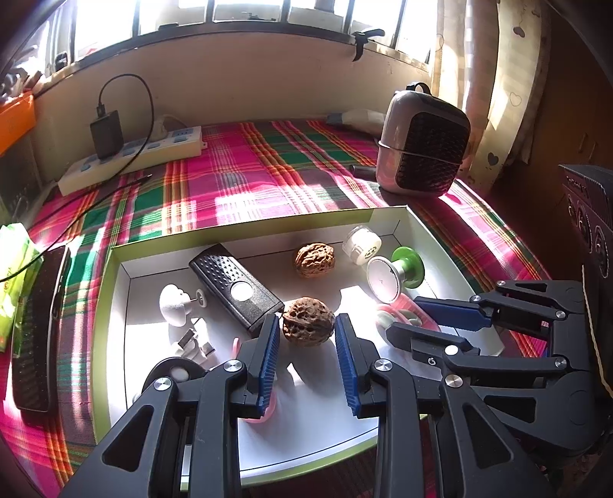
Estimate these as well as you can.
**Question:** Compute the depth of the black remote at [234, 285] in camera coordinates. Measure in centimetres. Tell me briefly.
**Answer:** That's 13.5 centimetres.

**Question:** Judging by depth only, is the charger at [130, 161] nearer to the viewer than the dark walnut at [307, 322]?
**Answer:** No

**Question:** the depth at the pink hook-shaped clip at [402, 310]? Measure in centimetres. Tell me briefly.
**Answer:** 14.9 centimetres from the camera.

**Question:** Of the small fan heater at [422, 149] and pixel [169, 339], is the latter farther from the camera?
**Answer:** No

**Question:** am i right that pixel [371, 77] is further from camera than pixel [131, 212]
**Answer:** Yes

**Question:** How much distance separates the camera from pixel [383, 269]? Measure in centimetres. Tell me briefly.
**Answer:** Approximately 15.4 centimetres.

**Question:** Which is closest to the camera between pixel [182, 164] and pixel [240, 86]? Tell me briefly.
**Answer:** Pixel [182, 164], by the look of it.

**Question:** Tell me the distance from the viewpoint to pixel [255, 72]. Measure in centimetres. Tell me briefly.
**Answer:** Looks like 33.3 centimetres.

